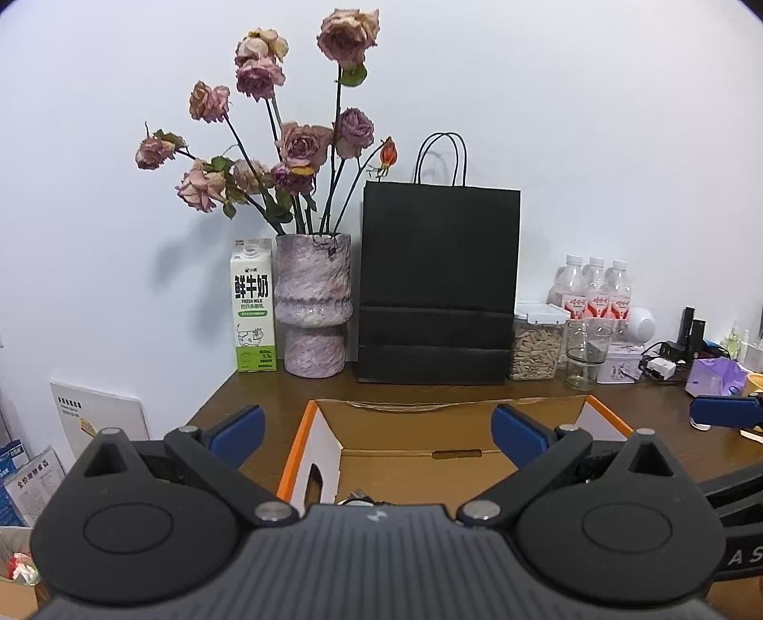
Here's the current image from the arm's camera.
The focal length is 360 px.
Which half of the photo should I crop off to remove the milk carton seen at [250, 261], left or right?
Answer: left
Going by the picture, should the milk carton seen at [250, 261] be shifted right or left to make it more off-centre?
Answer: left
